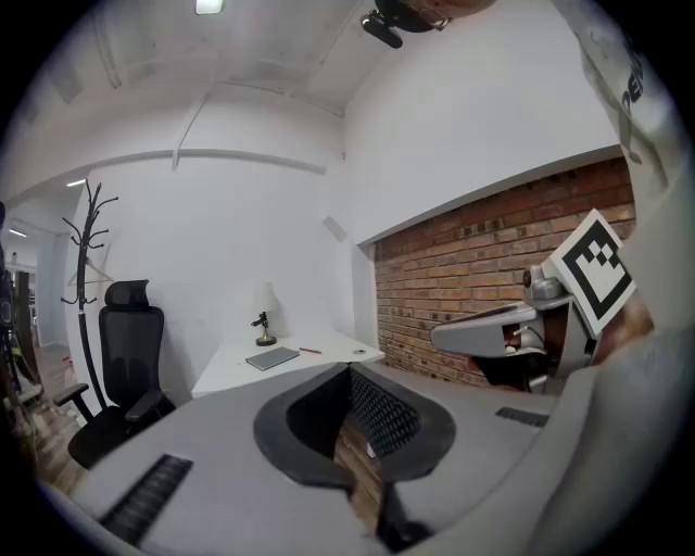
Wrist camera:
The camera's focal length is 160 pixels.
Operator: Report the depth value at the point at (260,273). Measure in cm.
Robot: about 108.6 centimetres
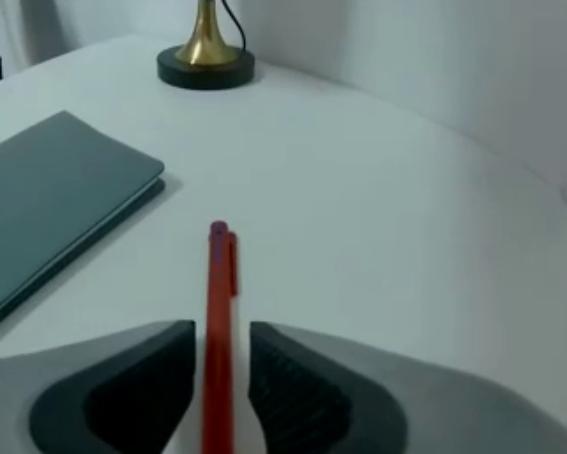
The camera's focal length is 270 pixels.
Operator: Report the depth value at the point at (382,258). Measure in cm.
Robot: about 17.9 centimetres
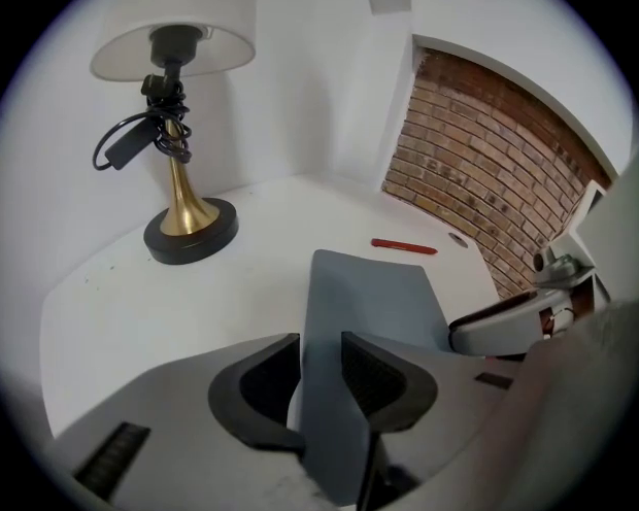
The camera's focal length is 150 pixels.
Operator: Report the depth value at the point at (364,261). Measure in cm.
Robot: about 19.7 centimetres
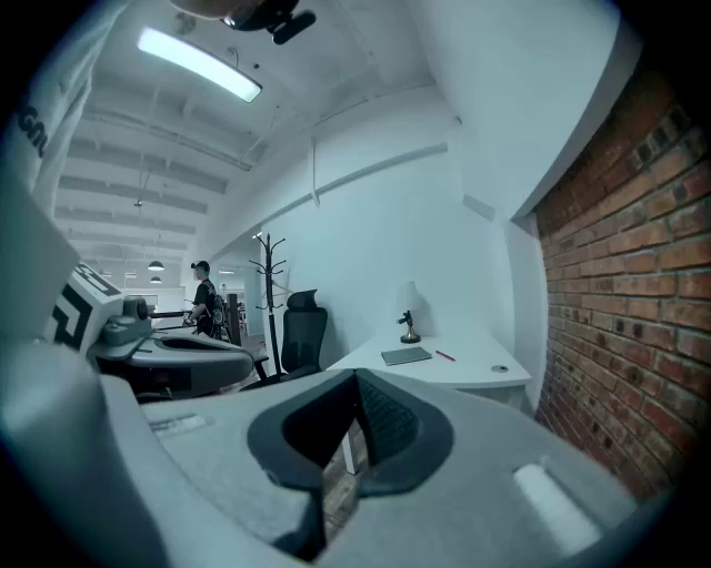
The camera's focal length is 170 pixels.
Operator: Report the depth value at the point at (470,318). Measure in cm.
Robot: about 97.5 centimetres
